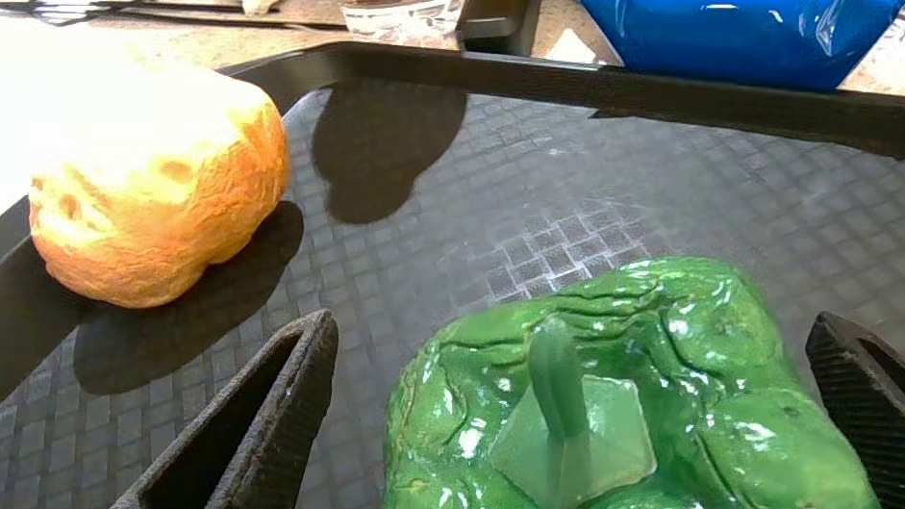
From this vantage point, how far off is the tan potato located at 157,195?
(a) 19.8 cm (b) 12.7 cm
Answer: a
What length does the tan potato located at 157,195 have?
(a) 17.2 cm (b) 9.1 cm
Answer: b
